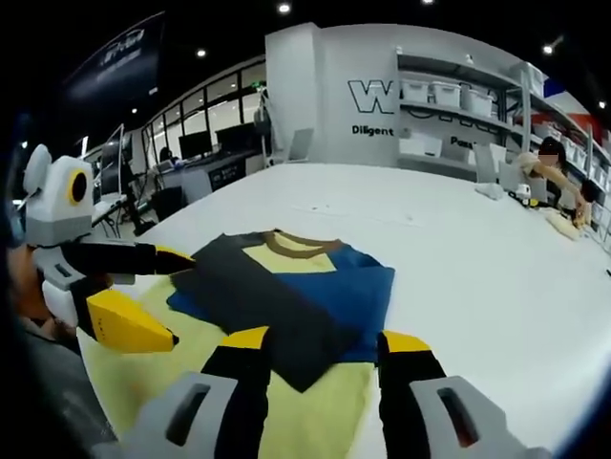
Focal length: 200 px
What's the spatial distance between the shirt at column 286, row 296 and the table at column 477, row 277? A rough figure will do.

30 centimeters

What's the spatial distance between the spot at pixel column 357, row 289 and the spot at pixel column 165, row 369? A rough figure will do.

26 centimeters

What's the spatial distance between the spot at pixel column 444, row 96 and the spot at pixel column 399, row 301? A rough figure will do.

206 centimeters

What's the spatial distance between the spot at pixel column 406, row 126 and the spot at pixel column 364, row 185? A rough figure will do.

204 centimeters

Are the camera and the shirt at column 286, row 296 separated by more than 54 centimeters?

no

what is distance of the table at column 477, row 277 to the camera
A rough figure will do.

24 centimeters

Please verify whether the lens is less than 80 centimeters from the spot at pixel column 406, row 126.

no

